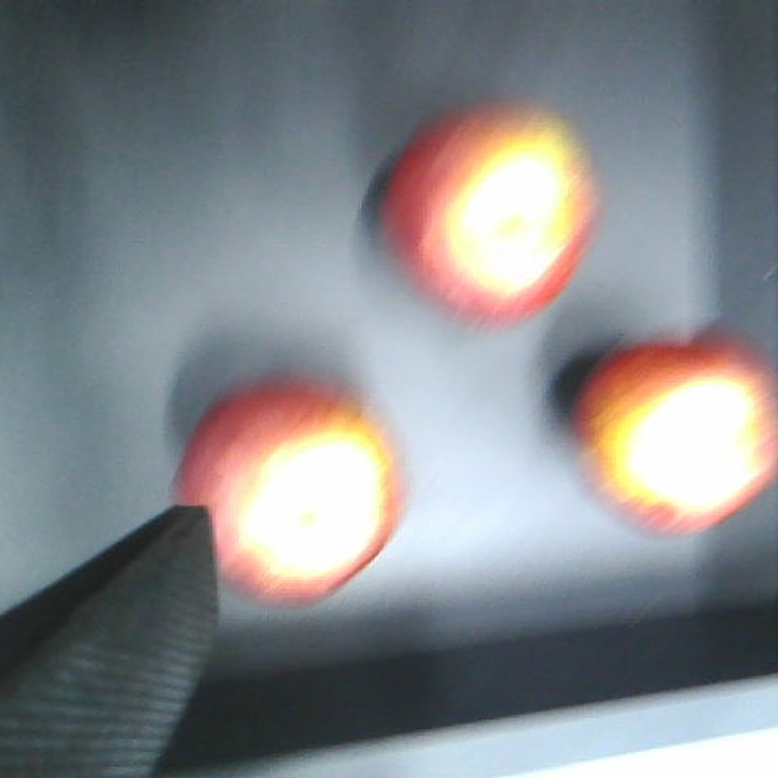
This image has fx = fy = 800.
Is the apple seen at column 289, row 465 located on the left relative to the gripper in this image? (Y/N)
Y
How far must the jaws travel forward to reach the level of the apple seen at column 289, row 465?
0.113 metres
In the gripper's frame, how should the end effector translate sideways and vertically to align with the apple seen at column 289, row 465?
left: 0.063 metres and down: 0.045 metres
